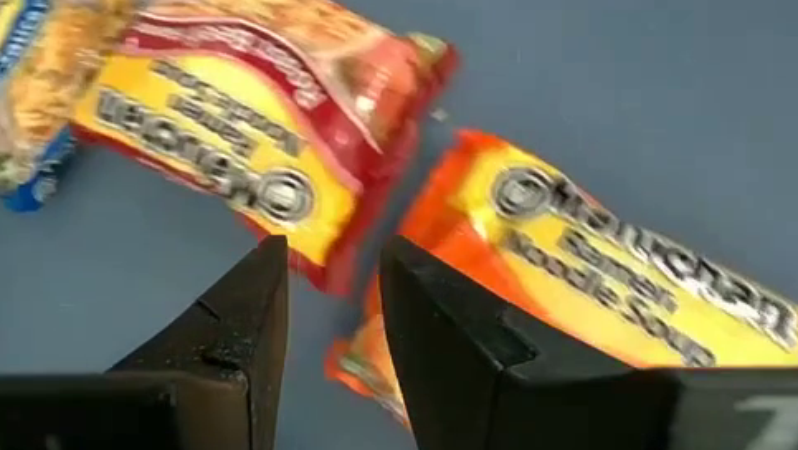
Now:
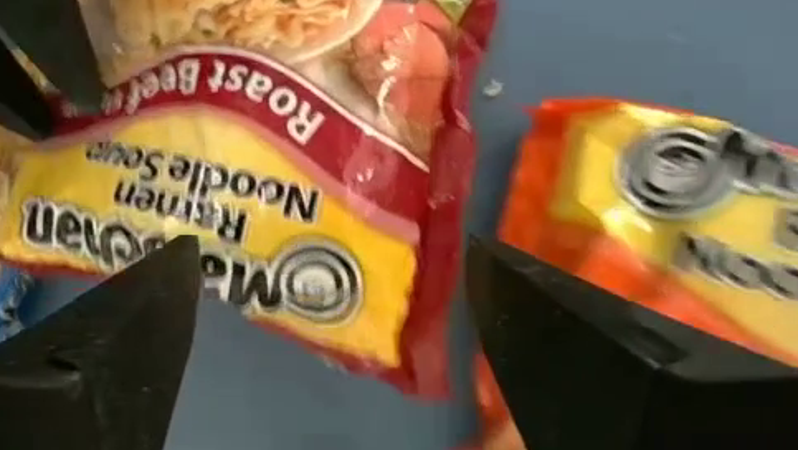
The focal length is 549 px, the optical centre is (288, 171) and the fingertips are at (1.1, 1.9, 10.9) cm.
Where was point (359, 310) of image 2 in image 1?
[307, 223]
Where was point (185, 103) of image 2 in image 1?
[234, 56]
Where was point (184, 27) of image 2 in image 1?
[247, 7]
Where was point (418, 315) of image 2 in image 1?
[344, 240]
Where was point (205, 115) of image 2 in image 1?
[246, 69]
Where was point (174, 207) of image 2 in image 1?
[208, 122]
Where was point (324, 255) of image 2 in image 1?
[296, 182]
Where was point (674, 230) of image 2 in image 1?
[508, 226]
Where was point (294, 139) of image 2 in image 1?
[301, 105]
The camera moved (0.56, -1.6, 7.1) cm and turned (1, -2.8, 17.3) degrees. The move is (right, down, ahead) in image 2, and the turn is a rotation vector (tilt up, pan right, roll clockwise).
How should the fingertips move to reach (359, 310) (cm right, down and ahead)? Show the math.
Match in image 1: (307, 223)
Lens distortion: small
Without the rotation = (307, 223) rotated by (-1, 2.8, -17.3) degrees = (350, 221)
Disparity in y = 221 - 310 = -89 px
Pixels from centre = 221 - 171 = 50 px
Depth = (focal length * move down - pixels from centre * move ahead) / disparity = (549 * (-1.6) - 50 * 7.1) / (-89) = (-878.4 - 355) / (-89) = -1233.4 / (-89) = 13.9 cm
Right of the camera = (x - centre x) * depth / focal length = (359 - 288) * 13.9 / 549 = 1.8 cm
Down from the camera = (y - centre y) * depth / focal length = (310 - 171) * 13.9 / 549 = 3.5 cm
Offset = (right, down, depth) - fingertips = (1.8, 3.5, 13.9) - (1.1, 1.9, 10.9) = (0.7, 1.6, 3.0) cm
Would closing now pinch that exact spot? no
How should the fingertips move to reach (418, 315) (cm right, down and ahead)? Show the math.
Match in image 1: (344, 240)
Lens distortion: small
Without the rotation = (344, 240) rotated by (-1, 2.8, -17.3) degrees = (391, 226)
Disparity in y = 226 - 315 = -89 px
Pixels from centre = 226 - 171 = 55 px
Depth = (focal length * move down - pixels from centre * move ahead) / disparity = (549 * (-1.6) - 55 * 7.1) / (-89) = (-878.4 - 390.5) / (-89) = -1268.9 / (-89) = 14.3 cm
Right of the camera = (x - centre x) * depth / focal length = (418 - 288) * 14.3 / 549 = 3.4 cm
Down from the camera = (y - centre y) * depth / focal length = (315 - 171) * 14.3 / 549 = 3.8 cm
Offset = (right, down, depth) - fingertips = (3.4, 3.8, 14.3) - (1.1, 1.9, 10.9) = (2.3, 1.9, 3.4) cm
Would closing now pinch that exact spot? no
